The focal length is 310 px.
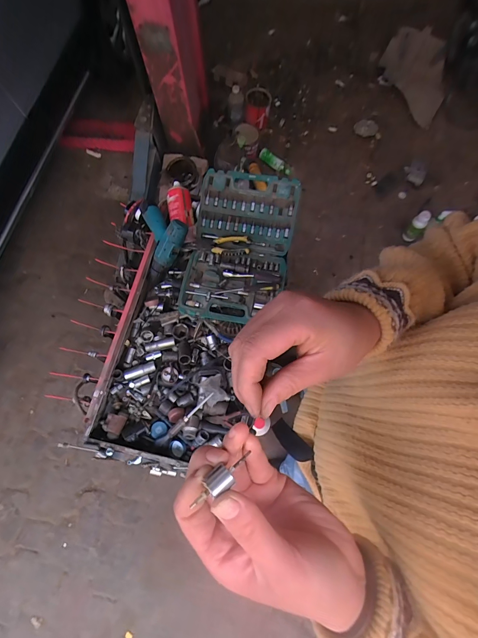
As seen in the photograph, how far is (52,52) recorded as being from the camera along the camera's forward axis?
1.231m

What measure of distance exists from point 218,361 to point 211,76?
150.5 cm

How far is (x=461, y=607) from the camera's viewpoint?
0.175 meters

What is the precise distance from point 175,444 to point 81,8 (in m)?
1.752

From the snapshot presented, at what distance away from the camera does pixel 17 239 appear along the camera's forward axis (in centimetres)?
155.3

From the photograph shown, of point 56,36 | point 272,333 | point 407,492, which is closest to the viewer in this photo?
point 272,333

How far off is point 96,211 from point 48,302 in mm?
512

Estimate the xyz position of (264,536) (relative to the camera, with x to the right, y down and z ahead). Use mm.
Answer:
(15, 126, 177)

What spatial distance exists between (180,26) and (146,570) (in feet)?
6.892

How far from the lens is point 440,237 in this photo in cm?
32.9

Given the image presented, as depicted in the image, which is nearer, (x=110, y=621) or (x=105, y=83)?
(x=110, y=621)

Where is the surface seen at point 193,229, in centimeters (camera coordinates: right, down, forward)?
(-11.5, -22.5, 77.1)

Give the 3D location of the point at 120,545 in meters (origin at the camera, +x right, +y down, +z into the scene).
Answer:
(-0.473, 0.903, 1.222)

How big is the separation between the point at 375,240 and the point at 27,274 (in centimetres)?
183.2

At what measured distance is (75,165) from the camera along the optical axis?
60.34 inches

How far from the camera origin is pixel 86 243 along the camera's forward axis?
4.989 ft

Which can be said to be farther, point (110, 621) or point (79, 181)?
point (79, 181)

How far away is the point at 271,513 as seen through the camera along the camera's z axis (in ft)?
0.710

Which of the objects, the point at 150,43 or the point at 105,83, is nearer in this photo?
the point at 150,43

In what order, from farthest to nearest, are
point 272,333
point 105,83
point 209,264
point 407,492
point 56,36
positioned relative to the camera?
point 105,83 → point 56,36 → point 209,264 → point 407,492 → point 272,333

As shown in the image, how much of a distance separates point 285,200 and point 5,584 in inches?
67.15

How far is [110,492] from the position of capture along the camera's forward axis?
4.160 feet

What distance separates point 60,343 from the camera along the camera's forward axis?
1373mm
